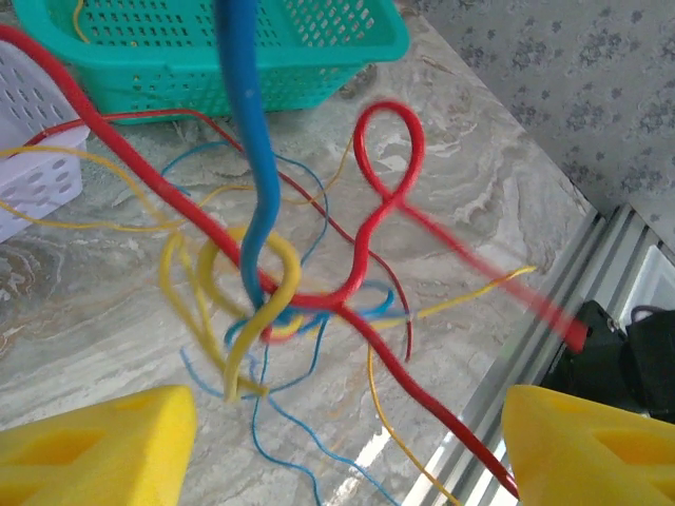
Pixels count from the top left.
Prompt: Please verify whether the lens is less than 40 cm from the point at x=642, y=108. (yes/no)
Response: No

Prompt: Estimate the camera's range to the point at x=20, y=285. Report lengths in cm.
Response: 25.2

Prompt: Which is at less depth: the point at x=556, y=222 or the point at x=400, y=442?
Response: point at x=400, y=442

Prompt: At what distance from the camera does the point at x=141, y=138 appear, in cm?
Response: 32.0

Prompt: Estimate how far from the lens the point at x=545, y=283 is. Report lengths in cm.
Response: 45.4

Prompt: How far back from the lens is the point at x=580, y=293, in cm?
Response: 47.2

